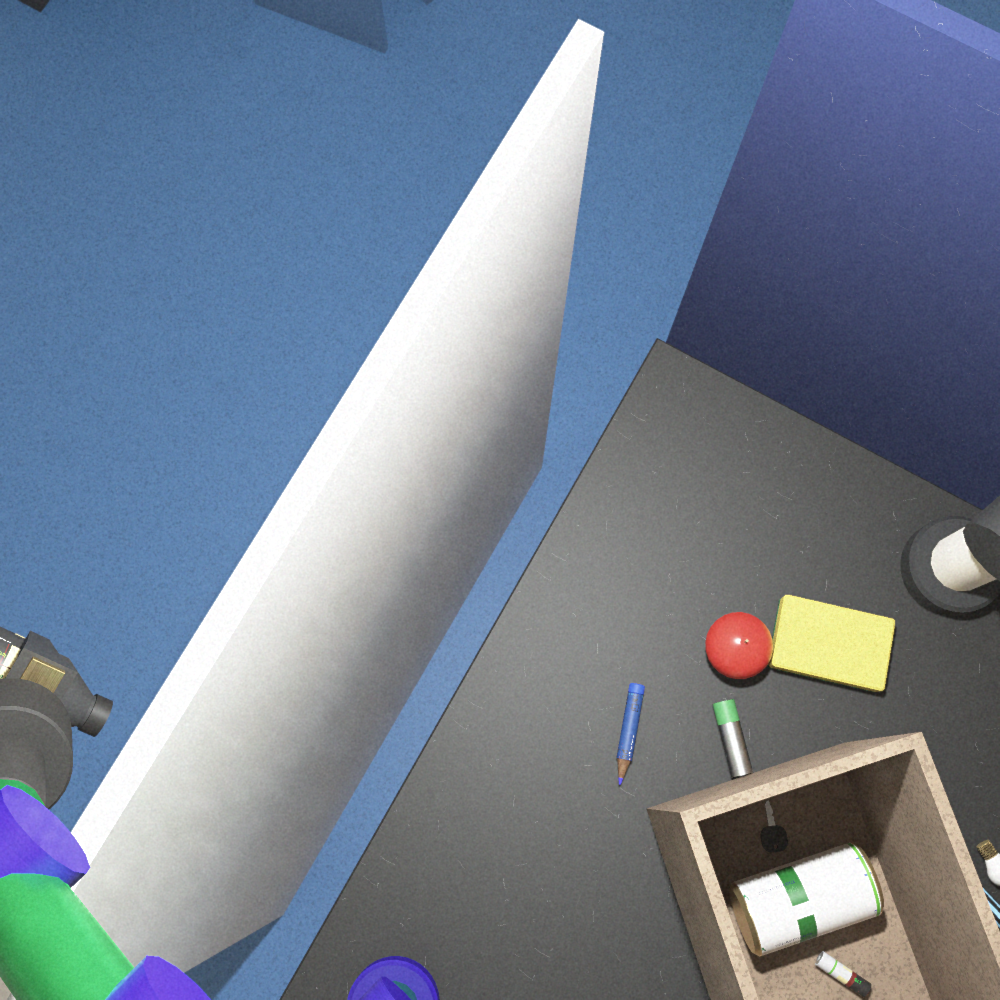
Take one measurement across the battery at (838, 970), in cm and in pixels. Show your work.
Actual span ≈ 5.3 cm
Endpoints: (818, 957), (868, 991)
Span in the image = √((868 − 818)² + (991 − 957)²) = 60 px
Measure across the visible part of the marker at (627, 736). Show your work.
Actual span ≈ 9.3 cm
Endpoints: (619, 783), (637, 684)
Span in the image = √((637 − 619)² + (783 − 684)²) = 101 px
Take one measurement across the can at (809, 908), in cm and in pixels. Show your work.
Actual span ≈ 6.5 cm
Endpoints: (794, 861), (819, 935)
Span in the image = √((819 − 794)² + (935 − 861)²) = 78 px
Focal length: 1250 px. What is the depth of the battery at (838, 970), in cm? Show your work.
Depth = focal length × actual span / span in the image = 1250 × 5.3 / 60 = 110.4 cm
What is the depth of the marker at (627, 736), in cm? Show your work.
Depth = focal length × actual span / span in the image = 1250 × 9.3 / 101 = 115.1 cm
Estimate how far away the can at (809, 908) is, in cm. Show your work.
Depth = focal length × actual span / span in the image = 1250 × 6.5 / 78 = 104.2 cm
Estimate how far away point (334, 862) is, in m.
1.90
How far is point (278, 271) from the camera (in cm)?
212.1
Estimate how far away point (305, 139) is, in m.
2.18
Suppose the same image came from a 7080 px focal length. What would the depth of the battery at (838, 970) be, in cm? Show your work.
Depth = focal length × actual span / span in the image = 7080 × 5.3 / 60 = 625.4 cm
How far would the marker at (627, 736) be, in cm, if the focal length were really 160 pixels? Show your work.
Depth = focal length × actual span / span in the image = 160 × 9.3 / 101 = 14.7 cm
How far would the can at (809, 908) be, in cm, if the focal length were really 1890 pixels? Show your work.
Depth = focal length × actual span / span in the image = 1890 × 6.5 / 78 = 157.5 cm
